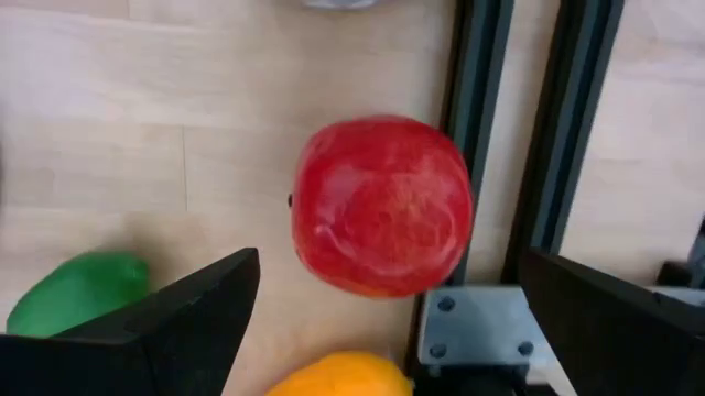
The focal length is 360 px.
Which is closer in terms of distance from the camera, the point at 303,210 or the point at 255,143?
the point at 303,210

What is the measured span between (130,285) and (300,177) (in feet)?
0.340

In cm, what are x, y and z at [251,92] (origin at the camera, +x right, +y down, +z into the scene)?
(-5.1, -5.3, 17.6)

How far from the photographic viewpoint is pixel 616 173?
0.207m

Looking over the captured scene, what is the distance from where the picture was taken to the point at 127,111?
17.1cm

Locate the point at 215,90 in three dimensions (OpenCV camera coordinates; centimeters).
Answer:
(-6.8, -5.4, 17.4)

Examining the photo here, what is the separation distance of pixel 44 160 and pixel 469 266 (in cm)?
23.1

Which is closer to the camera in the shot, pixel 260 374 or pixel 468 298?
pixel 468 298

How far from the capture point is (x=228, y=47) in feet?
0.554

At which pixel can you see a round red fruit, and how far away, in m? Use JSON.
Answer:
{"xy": [382, 207], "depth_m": 0.122}

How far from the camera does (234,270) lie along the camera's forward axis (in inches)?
3.47

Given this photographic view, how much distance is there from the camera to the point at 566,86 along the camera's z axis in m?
0.176

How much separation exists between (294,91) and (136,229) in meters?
0.111

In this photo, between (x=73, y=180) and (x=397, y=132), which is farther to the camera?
(x=73, y=180)

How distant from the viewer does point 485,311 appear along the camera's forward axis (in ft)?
0.654

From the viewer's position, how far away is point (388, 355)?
22.9 cm

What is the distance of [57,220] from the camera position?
0.594ft

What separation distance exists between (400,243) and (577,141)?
0.415ft
